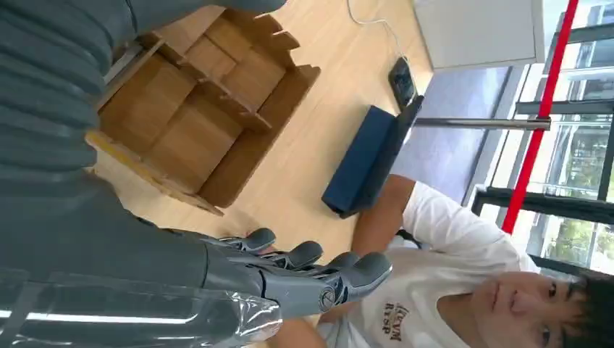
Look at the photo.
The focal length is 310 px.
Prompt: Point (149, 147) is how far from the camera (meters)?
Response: Roughly 0.316 meters.

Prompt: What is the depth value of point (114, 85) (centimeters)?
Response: Roughly 27.8 centimeters from the viewpoint.

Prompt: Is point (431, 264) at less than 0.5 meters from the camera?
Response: No.

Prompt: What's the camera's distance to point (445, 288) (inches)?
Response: I'd estimate 28.2 inches.

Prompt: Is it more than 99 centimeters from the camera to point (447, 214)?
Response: No.

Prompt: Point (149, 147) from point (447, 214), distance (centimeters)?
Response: Estimated: 61.6 centimeters.

